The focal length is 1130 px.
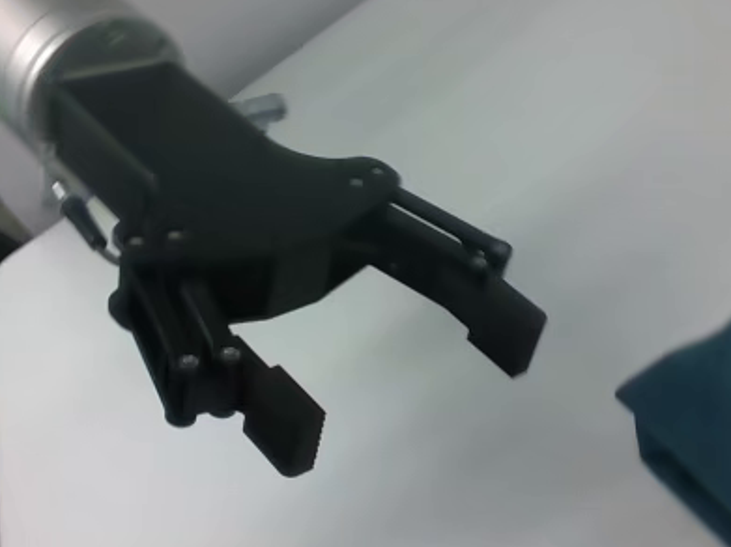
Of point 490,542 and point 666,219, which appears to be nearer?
point 490,542

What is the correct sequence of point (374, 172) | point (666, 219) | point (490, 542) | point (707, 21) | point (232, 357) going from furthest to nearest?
point (707, 21), point (666, 219), point (490, 542), point (374, 172), point (232, 357)

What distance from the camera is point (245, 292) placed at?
0.30 meters

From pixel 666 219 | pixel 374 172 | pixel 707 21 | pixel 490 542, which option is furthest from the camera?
pixel 707 21

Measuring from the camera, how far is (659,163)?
48.9 cm

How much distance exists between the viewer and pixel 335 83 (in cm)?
72.3

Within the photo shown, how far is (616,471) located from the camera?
0.38 meters

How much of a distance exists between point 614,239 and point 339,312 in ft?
0.44

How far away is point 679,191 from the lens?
468mm

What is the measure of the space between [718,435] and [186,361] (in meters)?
0.14

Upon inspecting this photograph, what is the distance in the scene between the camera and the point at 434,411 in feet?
1.47

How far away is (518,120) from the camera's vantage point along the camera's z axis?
57.4 cm

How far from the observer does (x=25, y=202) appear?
0.83 meters

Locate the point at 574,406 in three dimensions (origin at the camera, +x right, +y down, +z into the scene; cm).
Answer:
(7.5, 4.8, 41.2)

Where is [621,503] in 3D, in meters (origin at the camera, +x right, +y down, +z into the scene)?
(0.082, 0.074, 0.370)

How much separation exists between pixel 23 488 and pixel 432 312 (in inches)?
9.09

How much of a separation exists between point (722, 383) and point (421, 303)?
21.0 cm

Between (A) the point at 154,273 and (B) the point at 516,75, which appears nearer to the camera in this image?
(A) the point at 154,273

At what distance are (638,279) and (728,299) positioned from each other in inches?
1.60

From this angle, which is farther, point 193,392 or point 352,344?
point 352,344

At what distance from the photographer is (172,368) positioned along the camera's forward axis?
27.6cm

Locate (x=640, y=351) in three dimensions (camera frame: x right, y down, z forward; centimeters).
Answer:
(9.9, 2.8, 41.4)

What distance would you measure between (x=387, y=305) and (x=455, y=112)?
0.14 meters
